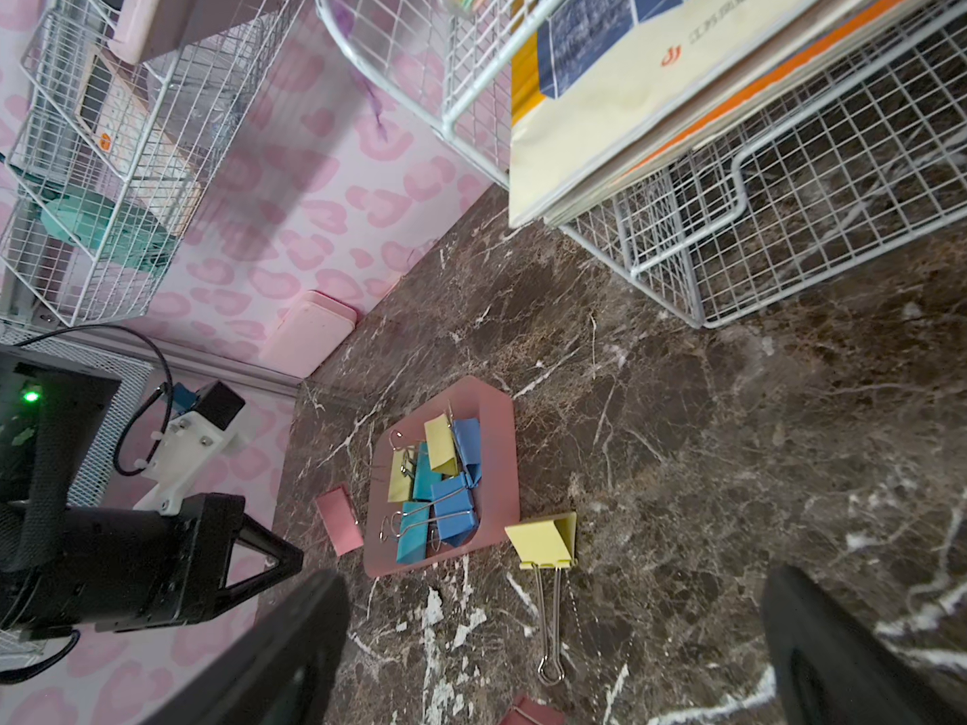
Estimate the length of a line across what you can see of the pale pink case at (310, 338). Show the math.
Physical size ≈ 9.3 cm
Edges: (283, 318), (330, 353)
Size in the image = √((330 - 283)² + (353 - 318)²) = 59 px
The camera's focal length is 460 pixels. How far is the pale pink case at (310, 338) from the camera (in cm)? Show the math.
Depth = focal length × physical size / size in the image = 460 × 9.3 / 59 = 72.5 cm
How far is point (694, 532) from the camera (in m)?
0.26
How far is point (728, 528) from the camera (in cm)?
25.0
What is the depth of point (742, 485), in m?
0.25
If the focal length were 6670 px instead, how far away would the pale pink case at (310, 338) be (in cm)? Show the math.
Depth = focal length × physical size / size in the image = 6670 × 9.3 / 59 = 1051.4 cm
